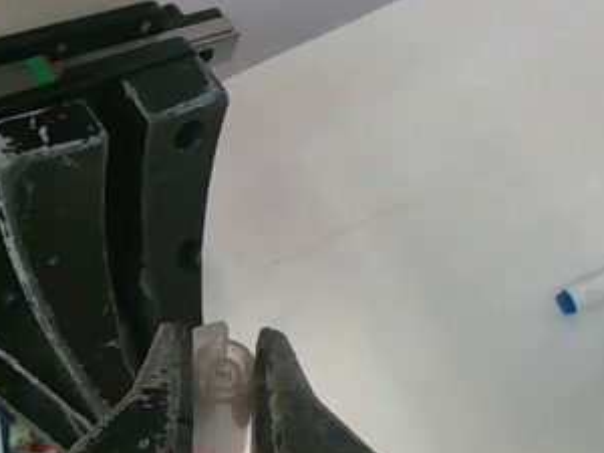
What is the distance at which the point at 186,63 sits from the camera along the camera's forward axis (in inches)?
6.23

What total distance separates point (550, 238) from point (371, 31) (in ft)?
0.864

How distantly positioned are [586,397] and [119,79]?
0.358 m

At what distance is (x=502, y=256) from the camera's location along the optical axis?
0.500 m

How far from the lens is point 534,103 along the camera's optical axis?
57.5 cm

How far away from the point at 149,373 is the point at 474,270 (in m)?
0.403

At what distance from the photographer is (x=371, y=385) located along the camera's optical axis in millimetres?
466

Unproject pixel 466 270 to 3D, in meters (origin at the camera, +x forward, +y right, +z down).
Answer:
(0.500, 0.101, 0.028)

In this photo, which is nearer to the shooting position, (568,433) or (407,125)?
(568,433)

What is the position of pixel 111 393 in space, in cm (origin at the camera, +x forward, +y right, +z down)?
(17.3, -4.3, 3.8)

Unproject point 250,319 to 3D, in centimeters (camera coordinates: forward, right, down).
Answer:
(51.9, -3.5, 6.2)

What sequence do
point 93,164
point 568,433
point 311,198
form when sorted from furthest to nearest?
point 311,198 > point 568,433 > point 93,164

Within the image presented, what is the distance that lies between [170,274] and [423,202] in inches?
15.24

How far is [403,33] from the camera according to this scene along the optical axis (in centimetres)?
66.3

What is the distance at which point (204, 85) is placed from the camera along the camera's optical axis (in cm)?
15.6

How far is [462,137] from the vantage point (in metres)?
0.572

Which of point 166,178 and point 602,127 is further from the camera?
point 602,127

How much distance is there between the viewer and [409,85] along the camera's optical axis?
2.033 ft

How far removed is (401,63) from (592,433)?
0.334 metres

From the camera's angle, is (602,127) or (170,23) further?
(602,127)

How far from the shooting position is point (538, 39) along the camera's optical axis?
61.5cm

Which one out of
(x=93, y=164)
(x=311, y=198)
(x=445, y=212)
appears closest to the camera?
(x=93, y=164)

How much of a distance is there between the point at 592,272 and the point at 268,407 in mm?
410
